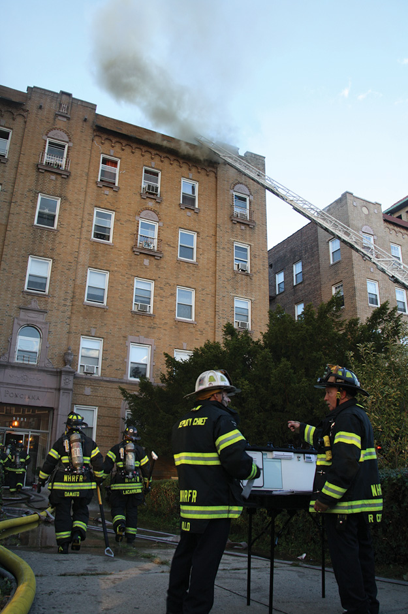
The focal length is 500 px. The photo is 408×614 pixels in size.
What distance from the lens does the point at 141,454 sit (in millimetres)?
8953

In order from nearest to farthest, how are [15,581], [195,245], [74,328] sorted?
[15,581] → [74,328] → [195,245]

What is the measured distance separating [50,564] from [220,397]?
11.2ft

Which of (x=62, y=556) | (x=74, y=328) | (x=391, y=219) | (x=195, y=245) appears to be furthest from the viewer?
(x=391, y=219)

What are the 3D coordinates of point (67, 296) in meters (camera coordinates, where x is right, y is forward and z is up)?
(-5.86, 21.25, 0.46)

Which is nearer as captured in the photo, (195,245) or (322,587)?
(322,587)

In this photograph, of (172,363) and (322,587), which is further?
(172,363)

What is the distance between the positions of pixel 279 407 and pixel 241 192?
1710 cm

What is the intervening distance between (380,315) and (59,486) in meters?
10.5

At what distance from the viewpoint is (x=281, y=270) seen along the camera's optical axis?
36.3 meters

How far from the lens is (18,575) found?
4.46 m

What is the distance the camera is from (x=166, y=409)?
1723 centimetres

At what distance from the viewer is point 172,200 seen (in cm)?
2516

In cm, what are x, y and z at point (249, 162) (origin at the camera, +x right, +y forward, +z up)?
(258, 2838, 829)

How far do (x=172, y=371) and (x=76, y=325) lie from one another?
5.73 m

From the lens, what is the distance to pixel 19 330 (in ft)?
65.2

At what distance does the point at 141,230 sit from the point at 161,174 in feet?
11.9

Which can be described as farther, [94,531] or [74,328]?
[74,328]

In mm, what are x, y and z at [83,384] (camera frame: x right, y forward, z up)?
(-4997, 20484, -3201)

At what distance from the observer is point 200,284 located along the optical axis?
79.7 ft

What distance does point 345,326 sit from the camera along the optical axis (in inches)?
583

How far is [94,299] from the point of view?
21.9m

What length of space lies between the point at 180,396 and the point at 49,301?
764cm
